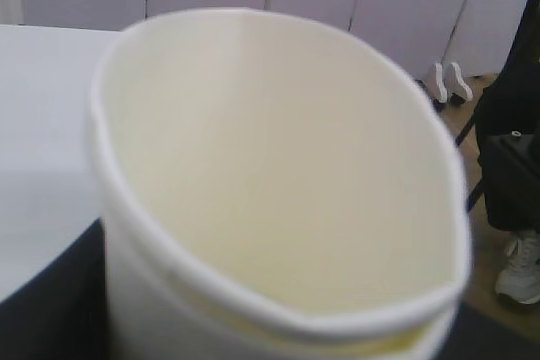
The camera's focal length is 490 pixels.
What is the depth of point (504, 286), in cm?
119.0
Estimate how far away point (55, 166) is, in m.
0.328
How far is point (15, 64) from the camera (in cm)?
43.6
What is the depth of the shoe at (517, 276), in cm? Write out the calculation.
True size ≈ 16.9 cm
Edge pixels: (517, 234), (517, 303)
Size in the image = 303 - 234 = 69 px
Depth = focal length * true size / size in the image = 490 * 16.9 / 69 = 120.0 cm
